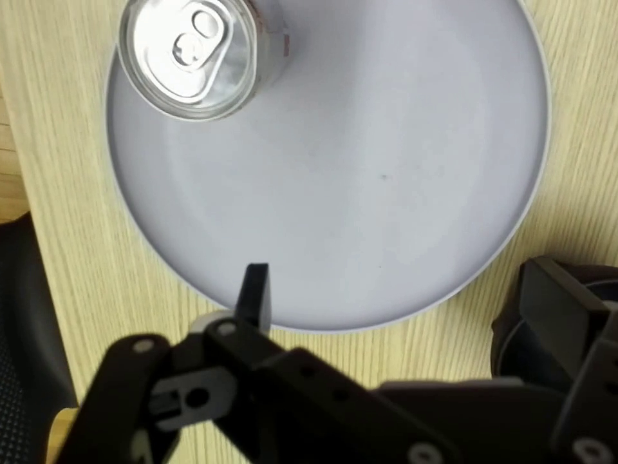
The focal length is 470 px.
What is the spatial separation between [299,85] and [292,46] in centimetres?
2.2

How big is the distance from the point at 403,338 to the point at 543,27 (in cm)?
22.7

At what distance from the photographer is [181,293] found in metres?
0.349

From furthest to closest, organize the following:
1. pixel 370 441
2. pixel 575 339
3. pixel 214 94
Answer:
1. pixel 214 94
2. pixel 575 339
3. pixel 370 441

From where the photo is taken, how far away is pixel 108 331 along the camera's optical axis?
365 millimetres

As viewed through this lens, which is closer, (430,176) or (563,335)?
(563,335)

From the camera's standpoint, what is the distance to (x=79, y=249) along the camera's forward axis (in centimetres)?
33.6

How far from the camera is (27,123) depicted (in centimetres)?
29.9

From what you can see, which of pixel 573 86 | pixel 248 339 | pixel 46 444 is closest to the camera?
pixel 248 339

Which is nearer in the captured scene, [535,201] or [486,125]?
[486,125]

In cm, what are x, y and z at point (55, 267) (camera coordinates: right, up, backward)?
(-18.5, -2.5, -34.3)

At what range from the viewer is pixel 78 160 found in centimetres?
30.8

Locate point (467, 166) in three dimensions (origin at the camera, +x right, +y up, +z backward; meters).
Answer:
(0.100, 0.041, -0.297)

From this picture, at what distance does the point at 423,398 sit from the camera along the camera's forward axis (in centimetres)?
9.0

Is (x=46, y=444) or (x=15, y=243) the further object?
(x=46, y=444)

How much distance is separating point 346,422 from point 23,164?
1.034 ft

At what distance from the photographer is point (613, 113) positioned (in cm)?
28.5

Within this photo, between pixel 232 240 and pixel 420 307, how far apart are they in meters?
0.139

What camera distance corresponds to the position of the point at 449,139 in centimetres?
29.0

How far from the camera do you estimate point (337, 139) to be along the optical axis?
293 millimetres

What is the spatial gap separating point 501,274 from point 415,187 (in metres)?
0.094

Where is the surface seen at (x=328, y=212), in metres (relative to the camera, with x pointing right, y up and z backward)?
(0.013, 0.013, -0.314)
